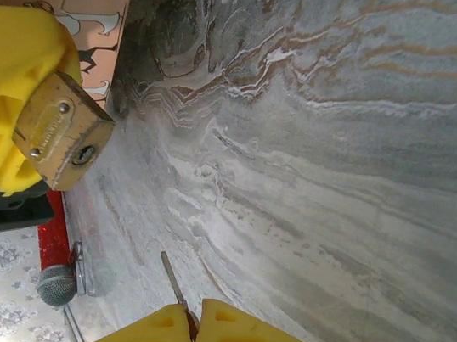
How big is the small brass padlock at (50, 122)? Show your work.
Physical size ≈ 2.8 cm
Edge pixels: (28, 100), (92, 163)
Apparent size = √((92 − 28)² + (163 − 100)²) = 90 px
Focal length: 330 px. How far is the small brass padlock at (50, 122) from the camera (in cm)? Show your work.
Depth = focal length × physical size ÷ apparent size = 330 × 2.8 ÷ 90 = 10.3 cm
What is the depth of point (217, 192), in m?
0.13
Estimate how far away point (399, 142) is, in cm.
6.7
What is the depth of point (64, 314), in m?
0.65
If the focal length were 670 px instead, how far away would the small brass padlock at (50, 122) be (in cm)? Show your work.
Depth = focal length × physical size ÷ apparent size = 670 × 2.8 ÷ 90 = 20.8 cm
